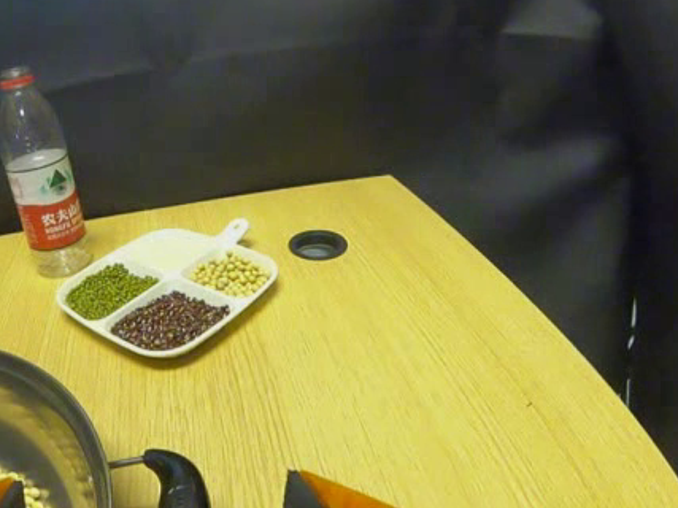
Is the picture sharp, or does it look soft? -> It looks somewhat soft and grainy, with fine details slightly smeared.
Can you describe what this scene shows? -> A light wood-grain table holds a plastic bottle with a red and white label and a white divided dish with green, dark red and pale yellow beans in separate sections. A metal pan with a black handle is partly visible at the lower left, and a round black fitting is set into the table. Dark material hangs behind the table, and orange and black tips show at the bottom edge.
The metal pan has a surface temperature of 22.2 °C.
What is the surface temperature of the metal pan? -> The metal pan's surface temperature is 22.2 °C.
How far away does the wooden table @ [473, 394] sit from the point where this was shot? Reply in plain English. -> The distance from the camera to the wooden table @ [473, 394] is 317 mm.
